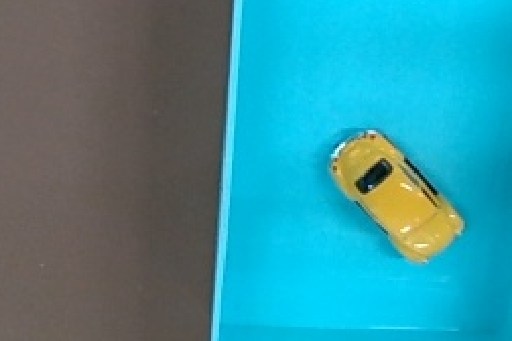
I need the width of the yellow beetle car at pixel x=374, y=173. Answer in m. The yellow beetle car at pixel x=374, y=173: about 0.045m.
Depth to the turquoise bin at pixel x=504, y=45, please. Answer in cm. 52.4cm from the camera.
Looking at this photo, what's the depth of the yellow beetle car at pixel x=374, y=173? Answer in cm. About 52.2cm.
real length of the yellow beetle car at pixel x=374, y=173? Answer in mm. close to 98mm
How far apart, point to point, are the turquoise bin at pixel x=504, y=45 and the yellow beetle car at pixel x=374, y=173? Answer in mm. I'd say 123mm.
